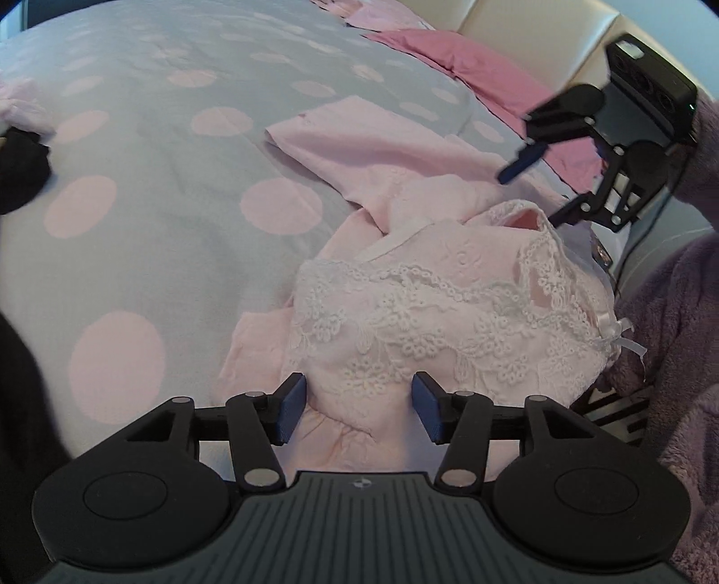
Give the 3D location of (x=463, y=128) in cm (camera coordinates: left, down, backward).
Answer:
(-18.1, -29.9, -51.5)

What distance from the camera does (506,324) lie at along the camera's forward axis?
169mm

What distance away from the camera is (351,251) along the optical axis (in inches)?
10.35

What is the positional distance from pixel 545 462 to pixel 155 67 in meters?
0.61

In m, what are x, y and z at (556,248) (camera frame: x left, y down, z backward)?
(-0.129, -0.034, -0.194)

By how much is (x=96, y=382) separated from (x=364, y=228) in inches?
9.30

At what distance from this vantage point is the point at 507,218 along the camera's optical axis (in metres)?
0.22

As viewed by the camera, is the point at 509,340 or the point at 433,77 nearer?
the point at 509,340

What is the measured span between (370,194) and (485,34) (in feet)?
3.61

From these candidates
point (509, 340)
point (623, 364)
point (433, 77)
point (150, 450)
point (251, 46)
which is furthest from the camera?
point (433, 77)

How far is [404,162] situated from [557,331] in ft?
0.75

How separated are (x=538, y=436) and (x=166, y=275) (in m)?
0.23

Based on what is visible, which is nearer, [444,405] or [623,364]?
[444,405]

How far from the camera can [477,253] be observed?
18.9cm

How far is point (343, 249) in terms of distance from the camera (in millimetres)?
261

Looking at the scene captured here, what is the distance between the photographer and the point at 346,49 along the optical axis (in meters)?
0.60

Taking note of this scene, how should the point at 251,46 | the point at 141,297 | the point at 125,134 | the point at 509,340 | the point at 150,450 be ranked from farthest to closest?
the point at 251,46 > the point at 125,134 > the point at 141,297 > the point at 509,340 > the point at 150,450

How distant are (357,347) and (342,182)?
20.0 centimetres

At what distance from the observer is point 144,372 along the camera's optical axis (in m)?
0.17

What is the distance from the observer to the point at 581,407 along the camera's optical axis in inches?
32.06

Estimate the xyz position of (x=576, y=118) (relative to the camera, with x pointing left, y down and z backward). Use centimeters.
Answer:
(-19.7, -16.6, -22.8)

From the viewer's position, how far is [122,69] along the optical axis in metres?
0.33
